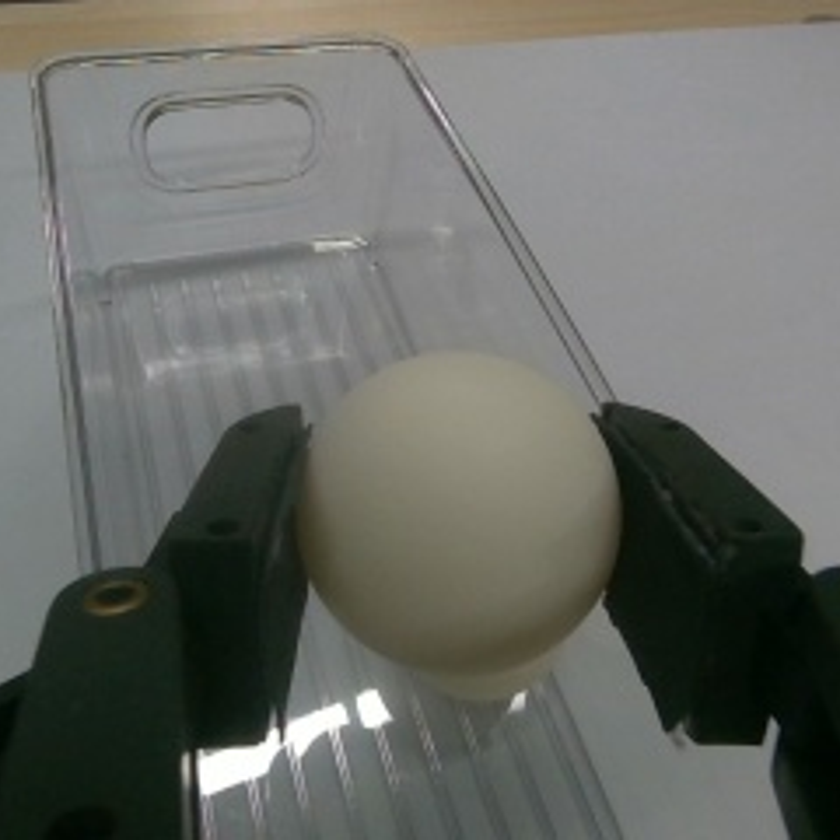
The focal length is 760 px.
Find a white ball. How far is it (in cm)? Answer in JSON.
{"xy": [460, 509], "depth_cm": 7.2}
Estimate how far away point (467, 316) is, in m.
0.258
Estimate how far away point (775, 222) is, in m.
0.304
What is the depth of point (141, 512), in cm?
20.5
